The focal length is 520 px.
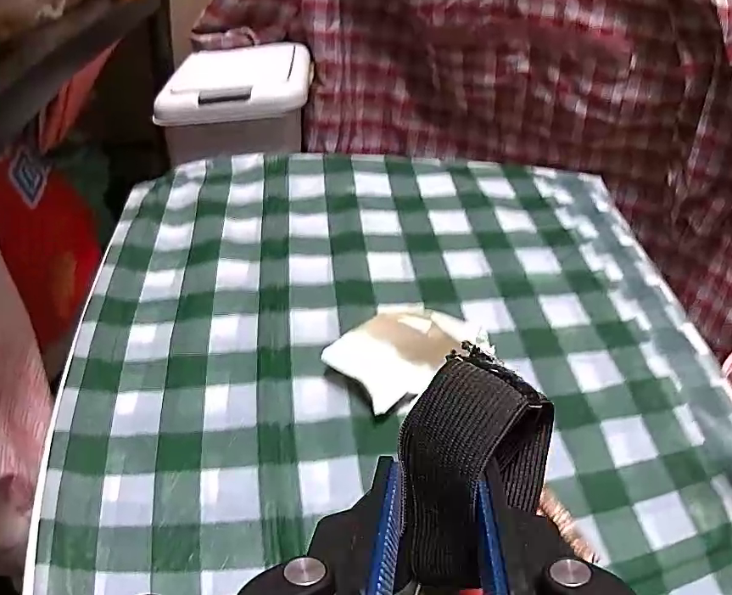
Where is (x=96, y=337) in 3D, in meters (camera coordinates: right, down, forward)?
(-0.189, 0.024, 0.329)

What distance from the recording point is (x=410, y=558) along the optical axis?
11.8 centimetres

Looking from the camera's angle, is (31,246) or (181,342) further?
(31,246)

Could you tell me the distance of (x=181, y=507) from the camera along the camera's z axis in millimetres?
248

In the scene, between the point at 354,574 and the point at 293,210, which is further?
the point at 293,210

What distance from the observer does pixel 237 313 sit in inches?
13.90

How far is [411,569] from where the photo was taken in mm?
117

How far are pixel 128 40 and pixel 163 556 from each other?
2.401 feet

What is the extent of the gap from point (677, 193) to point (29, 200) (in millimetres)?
783

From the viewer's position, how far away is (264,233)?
1.376 ft

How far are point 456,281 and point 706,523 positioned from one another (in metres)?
0.24

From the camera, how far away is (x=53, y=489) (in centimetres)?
24.5

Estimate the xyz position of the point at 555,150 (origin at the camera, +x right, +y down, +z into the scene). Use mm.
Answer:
(284, -230, 743)

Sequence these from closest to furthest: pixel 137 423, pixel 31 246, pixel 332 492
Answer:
pixel 332 492 → pixel 137 423 → pixel 31 246

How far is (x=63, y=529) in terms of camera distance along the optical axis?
23.0cm

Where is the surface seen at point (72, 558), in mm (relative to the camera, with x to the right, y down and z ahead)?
(-161, 131, 219)

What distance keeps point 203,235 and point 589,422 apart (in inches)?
12.76

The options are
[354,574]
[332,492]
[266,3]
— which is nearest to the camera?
[354,574]

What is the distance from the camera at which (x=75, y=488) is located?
9.81 inches

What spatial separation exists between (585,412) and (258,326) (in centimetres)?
22.0

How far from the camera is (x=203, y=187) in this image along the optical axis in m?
0.47

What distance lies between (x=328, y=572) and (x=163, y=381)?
0.860 feet

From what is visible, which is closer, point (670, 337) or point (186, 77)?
point (670, 337)
